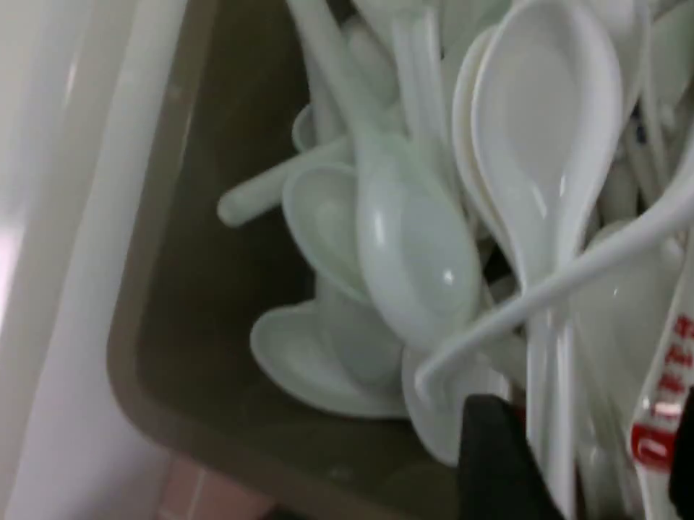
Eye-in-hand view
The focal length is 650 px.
Please determine how far apart pixel <279, 479> and pixel <165, 427> are. (Unit: millimeters) -> 46 mm
Tell me if pixel <539, 232> is nearer to the camera than 300 mm. -> Yep
distance from camera to pixel <279, 479> in millimeters? -> 202 mm
What's the camera's distance to pixel <173, 47> in millimeters? -> 221 mm
Say which is nearer to the lens: pixel <115, 482> or pixel <392, 335>. -> Pixel <392, 335>
How much distance separates the camera from pixel <632, 173> in millimeters? -> 180 mm
